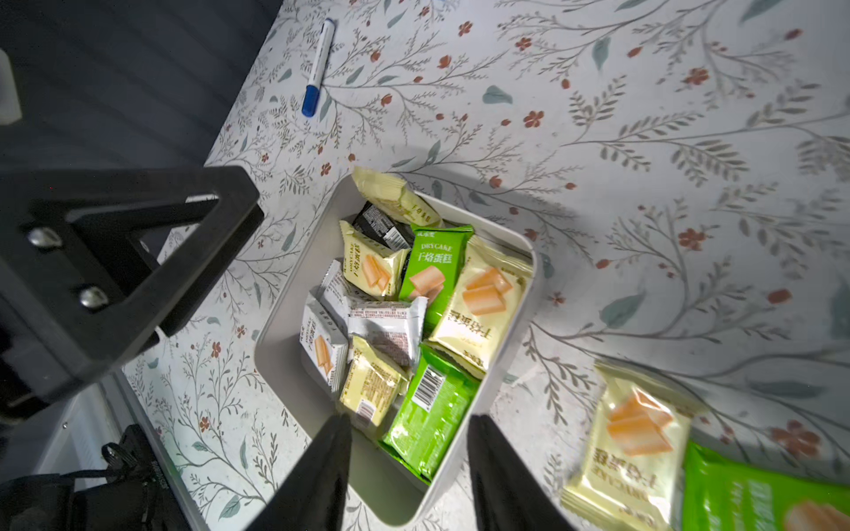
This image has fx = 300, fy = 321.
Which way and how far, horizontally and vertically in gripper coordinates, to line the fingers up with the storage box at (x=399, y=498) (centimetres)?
0.9 centimetres to the left, 13.5 centimetres down
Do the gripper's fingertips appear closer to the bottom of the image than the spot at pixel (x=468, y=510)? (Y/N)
N
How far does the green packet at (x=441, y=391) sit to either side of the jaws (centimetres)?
1.8 centimetres to the right
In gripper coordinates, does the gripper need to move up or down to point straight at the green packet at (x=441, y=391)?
down
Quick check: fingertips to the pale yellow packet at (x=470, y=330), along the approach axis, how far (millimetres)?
99 millimetres
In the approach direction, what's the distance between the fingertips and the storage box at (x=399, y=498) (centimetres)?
4.9 centimetres
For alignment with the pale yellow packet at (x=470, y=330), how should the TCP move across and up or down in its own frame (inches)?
1.5 inches to the right, 1.7 inches down
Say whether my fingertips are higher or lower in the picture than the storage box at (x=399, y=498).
higher
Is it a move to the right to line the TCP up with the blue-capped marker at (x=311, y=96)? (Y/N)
N
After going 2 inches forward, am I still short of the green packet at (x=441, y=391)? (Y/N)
Y
